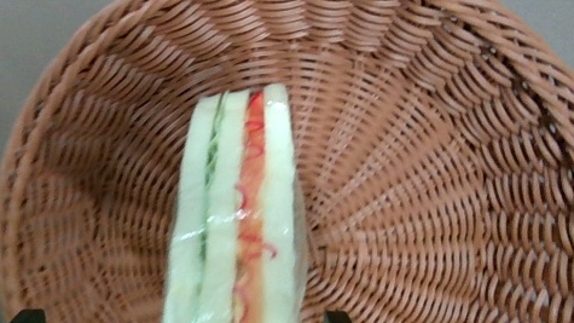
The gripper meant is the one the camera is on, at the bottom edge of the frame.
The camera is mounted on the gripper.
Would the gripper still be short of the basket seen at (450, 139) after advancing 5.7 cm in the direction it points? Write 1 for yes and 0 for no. 1
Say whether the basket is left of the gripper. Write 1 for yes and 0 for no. 0
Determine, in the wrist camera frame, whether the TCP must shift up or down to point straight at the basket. up
